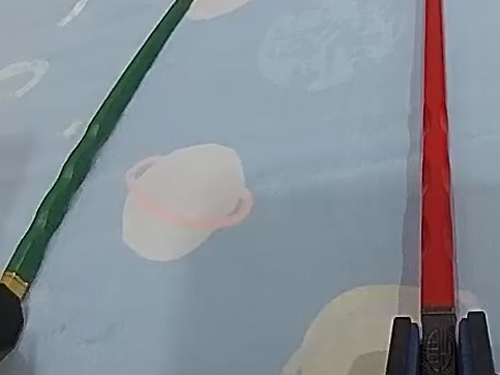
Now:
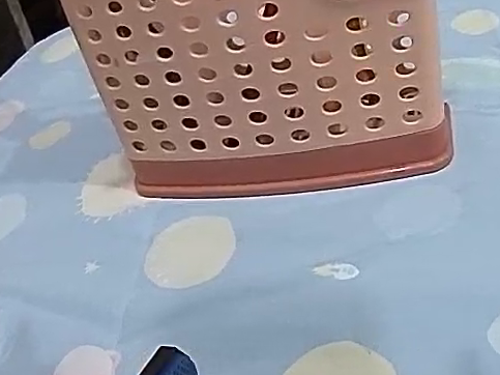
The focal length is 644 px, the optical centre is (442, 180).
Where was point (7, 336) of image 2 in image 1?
out of view
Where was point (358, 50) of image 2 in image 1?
out of view
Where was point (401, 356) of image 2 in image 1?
out of view
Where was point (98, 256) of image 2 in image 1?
out of view
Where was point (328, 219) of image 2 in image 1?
out of view
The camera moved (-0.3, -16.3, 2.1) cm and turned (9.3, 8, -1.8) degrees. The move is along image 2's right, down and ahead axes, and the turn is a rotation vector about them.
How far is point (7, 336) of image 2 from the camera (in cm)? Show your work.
Same point in image 1: out of view, so can't triangulate
Depth ≈ 27.1 cm
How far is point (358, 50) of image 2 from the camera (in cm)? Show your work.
Same point in image 1: out of view, so can't triangulate
Depth ≈ 29.4 cm
